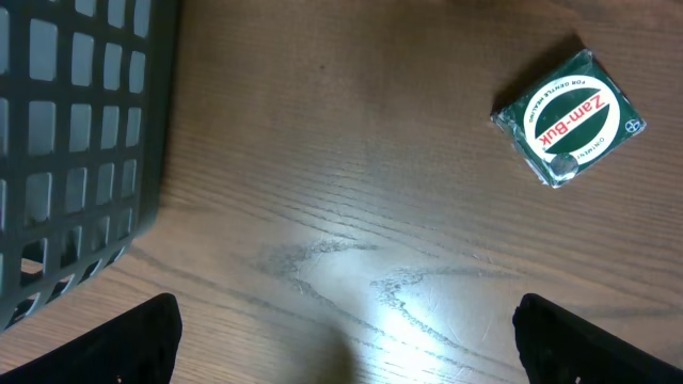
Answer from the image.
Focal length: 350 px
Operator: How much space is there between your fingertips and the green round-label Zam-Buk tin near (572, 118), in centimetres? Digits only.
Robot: 20.3
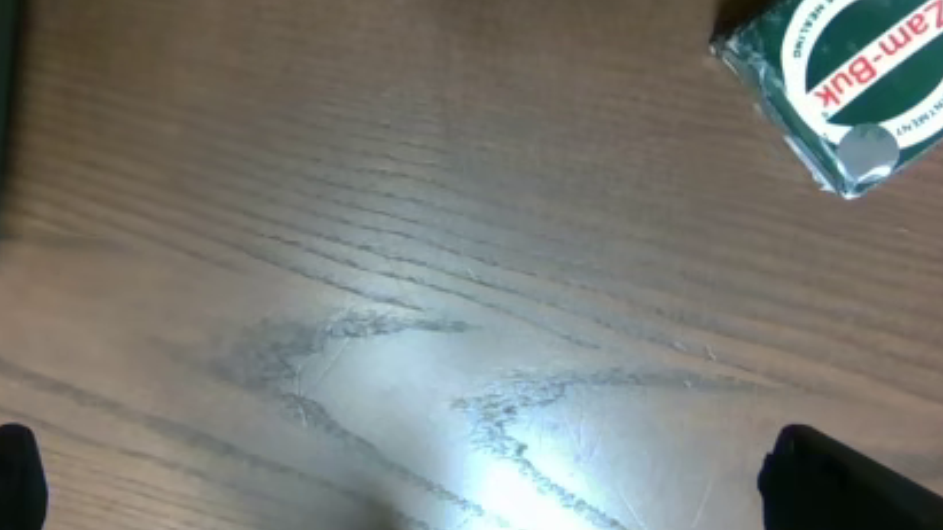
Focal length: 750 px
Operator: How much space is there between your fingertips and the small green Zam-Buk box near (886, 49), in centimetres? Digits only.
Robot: 20.2
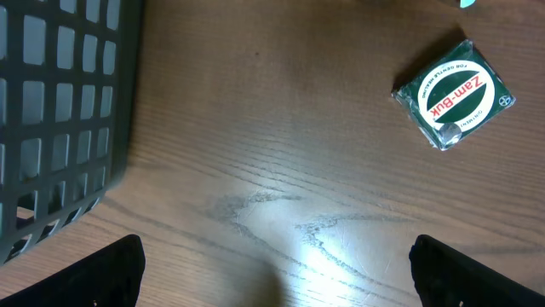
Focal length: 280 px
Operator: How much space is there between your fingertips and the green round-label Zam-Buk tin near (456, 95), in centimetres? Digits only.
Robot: 20.3
